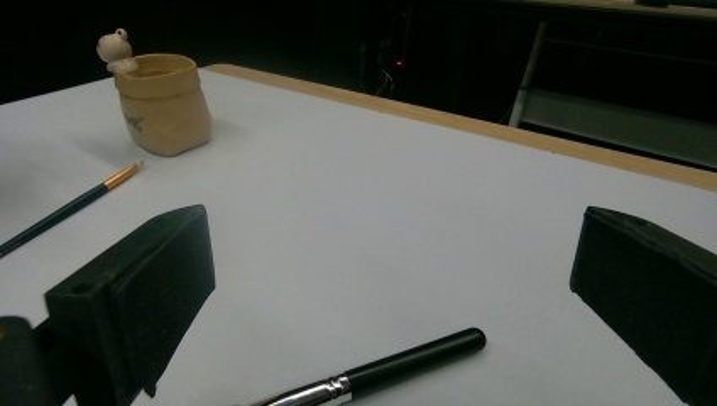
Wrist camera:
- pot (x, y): (x=163, y=104)
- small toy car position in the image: not in this picture
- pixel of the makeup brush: (x=381, y=373)
